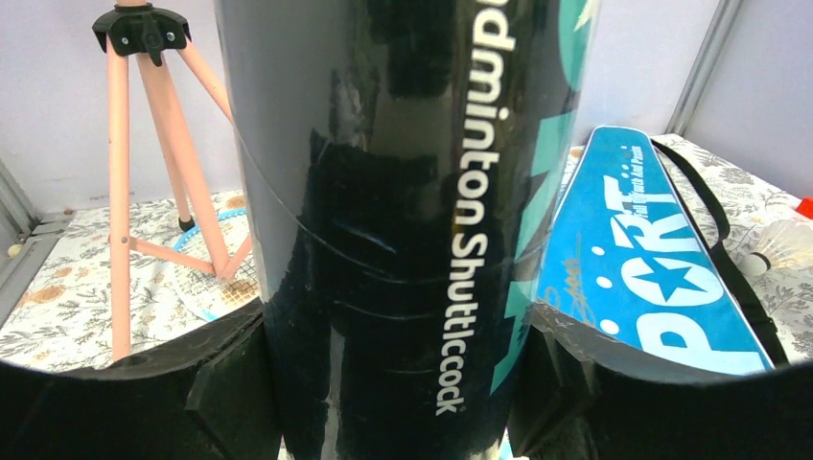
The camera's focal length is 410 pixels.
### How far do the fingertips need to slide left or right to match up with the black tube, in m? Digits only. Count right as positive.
0.002

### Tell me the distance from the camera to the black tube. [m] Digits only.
0.055

